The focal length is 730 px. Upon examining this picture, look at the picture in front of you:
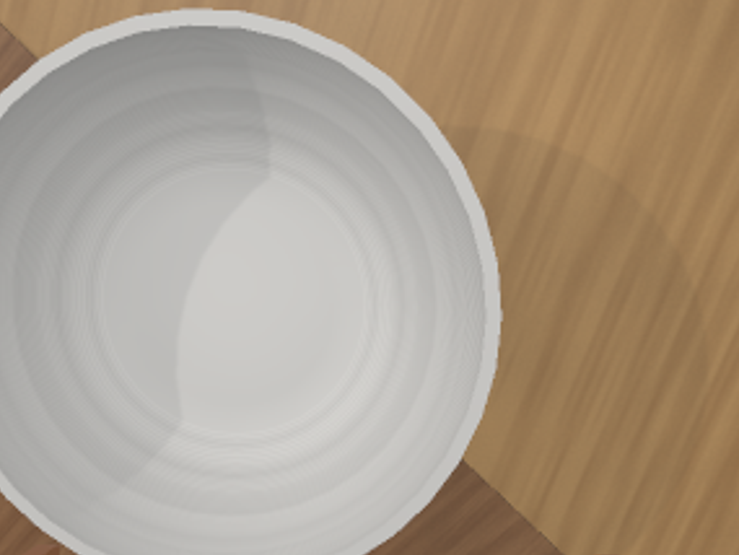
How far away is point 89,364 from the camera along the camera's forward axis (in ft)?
0.58

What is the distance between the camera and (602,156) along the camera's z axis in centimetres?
17.8

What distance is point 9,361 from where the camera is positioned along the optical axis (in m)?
0.16

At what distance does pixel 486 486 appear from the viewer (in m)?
0.18

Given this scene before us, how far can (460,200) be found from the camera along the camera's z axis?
147 mm

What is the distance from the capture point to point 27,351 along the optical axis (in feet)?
0.55

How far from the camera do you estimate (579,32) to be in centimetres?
17.6

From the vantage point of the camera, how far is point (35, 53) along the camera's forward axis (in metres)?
0.18
